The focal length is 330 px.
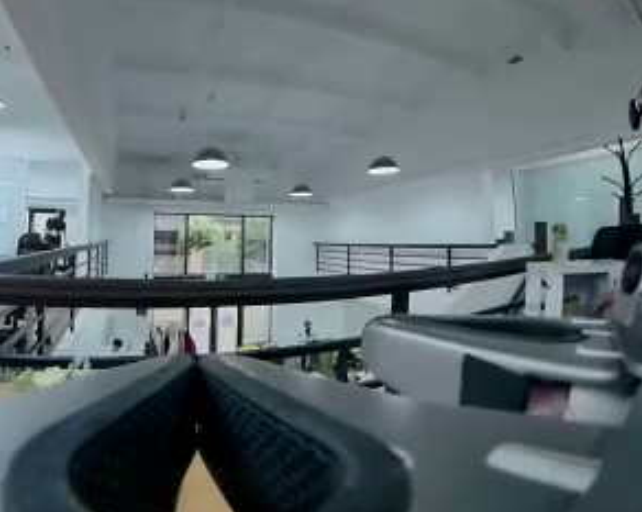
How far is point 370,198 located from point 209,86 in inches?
164.67

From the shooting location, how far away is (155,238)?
5.918 meters

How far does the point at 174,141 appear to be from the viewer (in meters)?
5.904

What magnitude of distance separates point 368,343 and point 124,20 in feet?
14.643

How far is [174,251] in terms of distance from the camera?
6.127 m

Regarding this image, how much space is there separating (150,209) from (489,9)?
21.148 feet

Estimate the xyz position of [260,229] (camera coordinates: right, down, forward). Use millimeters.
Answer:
(-1257, -549, 6993)

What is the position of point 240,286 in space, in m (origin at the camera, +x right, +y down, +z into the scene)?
(-0.239, 0.098, 1.001)

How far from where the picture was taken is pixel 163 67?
3979 millimetres

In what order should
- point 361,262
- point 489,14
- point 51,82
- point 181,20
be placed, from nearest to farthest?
point 51,82, point 181,20, point 489,14, point 361,262

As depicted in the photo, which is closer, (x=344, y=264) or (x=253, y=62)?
(x=253, y=62)

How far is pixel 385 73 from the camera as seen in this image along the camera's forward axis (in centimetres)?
510.1

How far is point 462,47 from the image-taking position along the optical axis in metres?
4.483

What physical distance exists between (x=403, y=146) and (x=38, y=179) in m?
7.070

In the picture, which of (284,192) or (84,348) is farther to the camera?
(284,192)

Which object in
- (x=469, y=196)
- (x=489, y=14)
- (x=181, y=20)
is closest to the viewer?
(x=181, y=20)

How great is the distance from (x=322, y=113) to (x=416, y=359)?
6760 mm

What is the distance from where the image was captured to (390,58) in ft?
15.176

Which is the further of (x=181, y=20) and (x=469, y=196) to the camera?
(x=469, y=196)

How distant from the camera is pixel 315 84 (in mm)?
5250

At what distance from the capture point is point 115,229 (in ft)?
18.283

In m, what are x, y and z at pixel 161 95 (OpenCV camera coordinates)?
(-2.602, -2.760, 4.752)

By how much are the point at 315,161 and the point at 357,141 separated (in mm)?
1051
